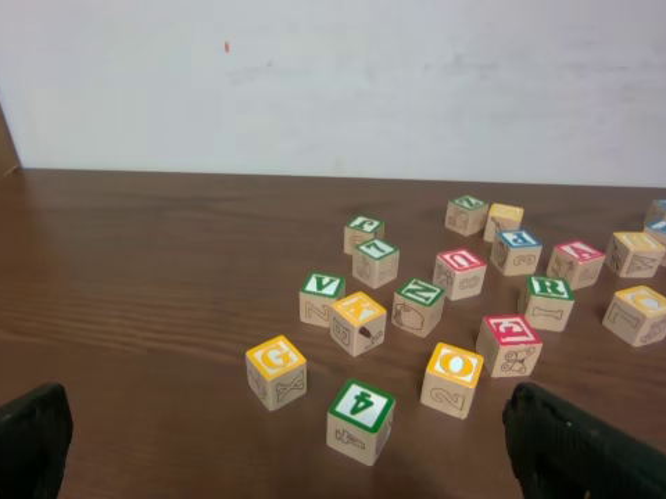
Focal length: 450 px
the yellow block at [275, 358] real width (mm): 28
